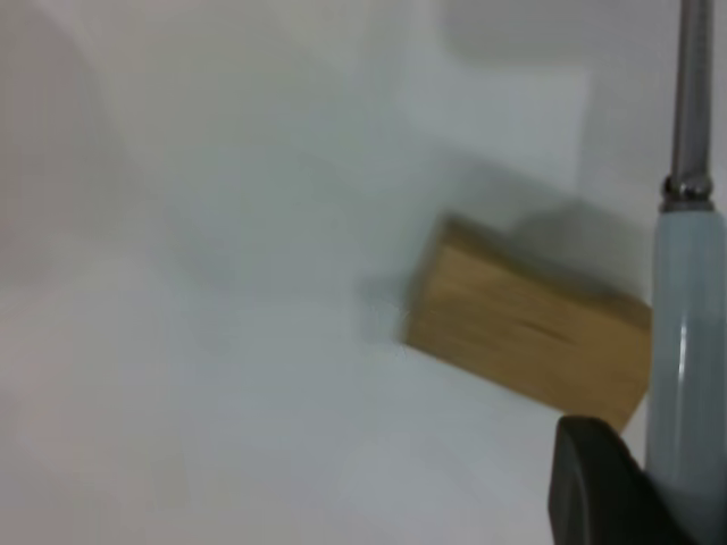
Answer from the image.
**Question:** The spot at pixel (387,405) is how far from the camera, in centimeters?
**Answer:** 25.5

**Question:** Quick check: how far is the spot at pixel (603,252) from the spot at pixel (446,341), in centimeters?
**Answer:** 6.2

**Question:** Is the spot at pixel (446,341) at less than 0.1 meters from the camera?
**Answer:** No.

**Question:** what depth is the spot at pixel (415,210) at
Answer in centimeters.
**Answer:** 23.3

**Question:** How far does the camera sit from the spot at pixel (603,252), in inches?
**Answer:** 8.9

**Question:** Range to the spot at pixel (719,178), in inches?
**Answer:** 8.6

